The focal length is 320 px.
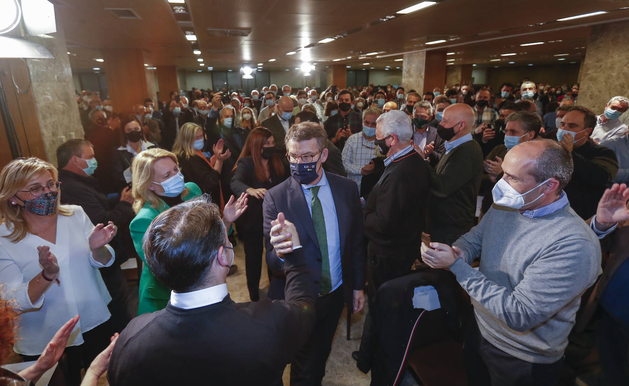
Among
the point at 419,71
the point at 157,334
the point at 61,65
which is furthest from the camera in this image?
the point at 419,71

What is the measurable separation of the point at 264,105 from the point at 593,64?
7905 millimetres

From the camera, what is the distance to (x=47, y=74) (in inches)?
170

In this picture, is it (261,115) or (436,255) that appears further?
(261,115)

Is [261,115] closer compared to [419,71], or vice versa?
[261,115]

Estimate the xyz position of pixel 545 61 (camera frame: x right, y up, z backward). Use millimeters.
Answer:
(14265, 8115, -20031)

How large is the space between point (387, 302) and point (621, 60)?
812cm

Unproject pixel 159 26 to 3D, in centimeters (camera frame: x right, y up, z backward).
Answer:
(-320, 346, -673)

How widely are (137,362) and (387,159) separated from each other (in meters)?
2.20

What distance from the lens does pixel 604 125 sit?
4652 mm

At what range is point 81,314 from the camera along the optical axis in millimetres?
2021

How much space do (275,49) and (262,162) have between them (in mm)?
9465

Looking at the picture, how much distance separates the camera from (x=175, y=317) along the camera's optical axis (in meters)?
1.05

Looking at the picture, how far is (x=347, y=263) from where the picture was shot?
2.13 metres

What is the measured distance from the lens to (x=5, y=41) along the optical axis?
8.11ft

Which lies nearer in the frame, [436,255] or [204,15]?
[436,255]

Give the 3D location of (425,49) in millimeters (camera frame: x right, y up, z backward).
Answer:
(3902, 5052, -11398)

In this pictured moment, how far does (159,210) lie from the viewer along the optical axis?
85.2 inches

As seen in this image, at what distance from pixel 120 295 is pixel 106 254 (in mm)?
567

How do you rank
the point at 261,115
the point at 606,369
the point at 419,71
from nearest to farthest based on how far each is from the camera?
the point at 606,369 → the point at 261,115 → the point at 419,71

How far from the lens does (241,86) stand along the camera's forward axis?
98.4 ft

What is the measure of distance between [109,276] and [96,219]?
1.78ft

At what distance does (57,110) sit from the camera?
4.54 m
